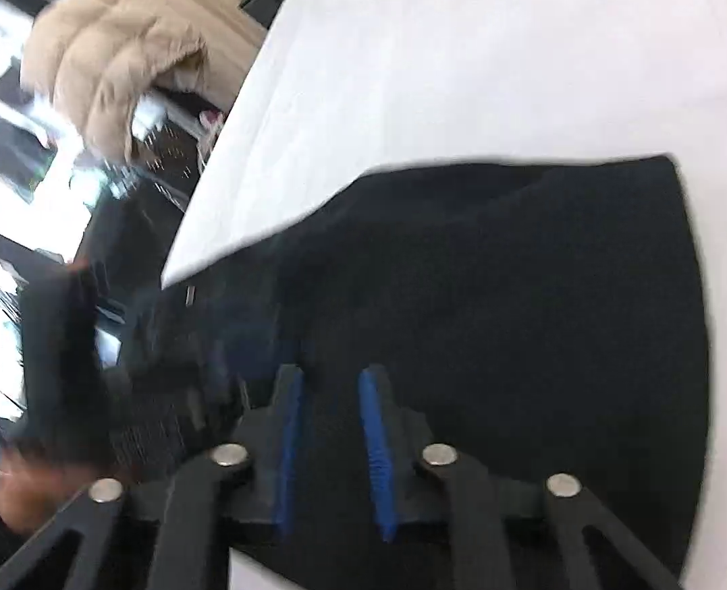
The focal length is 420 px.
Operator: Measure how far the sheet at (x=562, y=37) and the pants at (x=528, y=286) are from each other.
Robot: 20.4 cm
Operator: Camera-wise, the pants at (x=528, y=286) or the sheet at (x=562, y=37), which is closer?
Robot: the pants
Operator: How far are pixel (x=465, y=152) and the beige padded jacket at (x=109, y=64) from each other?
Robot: 116.5 cm
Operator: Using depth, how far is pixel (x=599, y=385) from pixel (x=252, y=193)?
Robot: 37.2 cm
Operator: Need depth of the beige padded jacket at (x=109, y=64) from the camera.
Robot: 90.3 cm
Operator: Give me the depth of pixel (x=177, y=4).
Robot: 115.9 cm
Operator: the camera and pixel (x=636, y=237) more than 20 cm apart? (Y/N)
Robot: N
